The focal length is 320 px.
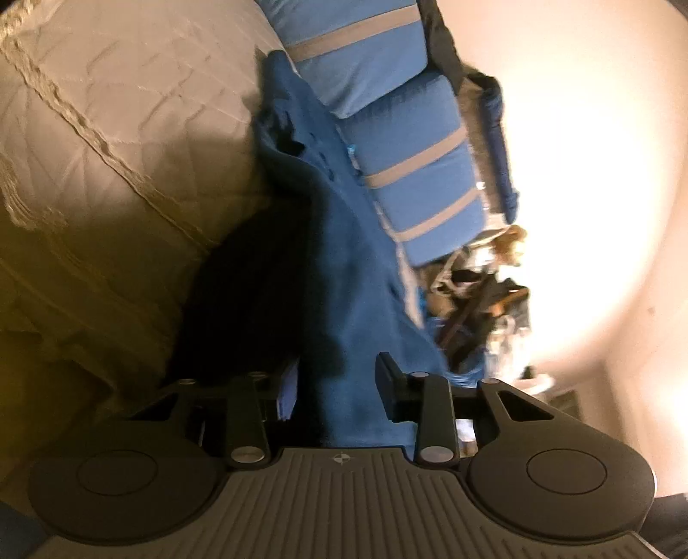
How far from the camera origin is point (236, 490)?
50 millimetres

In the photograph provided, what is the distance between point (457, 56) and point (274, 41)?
1.678 feet

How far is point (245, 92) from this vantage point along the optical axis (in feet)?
1.070

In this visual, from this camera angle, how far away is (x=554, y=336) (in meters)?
2.190

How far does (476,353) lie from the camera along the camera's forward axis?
1030 mm

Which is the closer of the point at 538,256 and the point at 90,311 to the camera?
the point at 90,311

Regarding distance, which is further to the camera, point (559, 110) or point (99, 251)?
point (559, 110)

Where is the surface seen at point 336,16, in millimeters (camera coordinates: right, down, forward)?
(-7, -526, 460)

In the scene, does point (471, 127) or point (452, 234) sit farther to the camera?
point (452, 234)

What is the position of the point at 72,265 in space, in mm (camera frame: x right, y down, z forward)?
(-120, -10, 107)

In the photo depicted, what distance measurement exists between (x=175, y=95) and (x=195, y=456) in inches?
10.46

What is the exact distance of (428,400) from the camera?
0.086 meters

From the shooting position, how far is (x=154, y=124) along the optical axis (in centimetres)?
17.7

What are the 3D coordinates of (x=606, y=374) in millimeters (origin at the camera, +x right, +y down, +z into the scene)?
(3304, 1088, 2868)

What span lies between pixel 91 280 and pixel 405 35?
0.741 meters

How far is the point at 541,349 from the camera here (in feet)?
7.628

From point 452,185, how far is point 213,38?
29.62 inches

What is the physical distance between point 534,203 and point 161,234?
1.524 meters

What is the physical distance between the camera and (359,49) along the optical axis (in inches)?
20.91

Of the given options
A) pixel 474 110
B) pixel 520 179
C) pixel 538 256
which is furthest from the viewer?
pixel 538 256

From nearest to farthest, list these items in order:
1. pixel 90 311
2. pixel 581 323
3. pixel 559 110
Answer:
pixel 90 311 → pixel 559 110 → pixel 581 323

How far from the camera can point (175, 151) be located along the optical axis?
193 mm

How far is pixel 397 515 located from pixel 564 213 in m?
1.719
